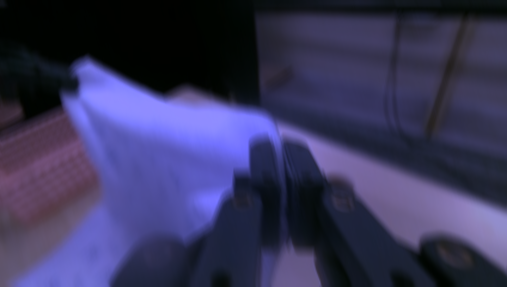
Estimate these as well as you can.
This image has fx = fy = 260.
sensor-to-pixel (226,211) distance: 0.07 metres.
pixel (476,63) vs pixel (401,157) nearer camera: Pixel (476,63).
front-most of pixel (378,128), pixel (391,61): Pixel (391,61).
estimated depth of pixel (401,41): 1.20 metres.
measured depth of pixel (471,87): 1.13 metres.
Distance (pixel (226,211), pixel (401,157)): 1.44 metres.
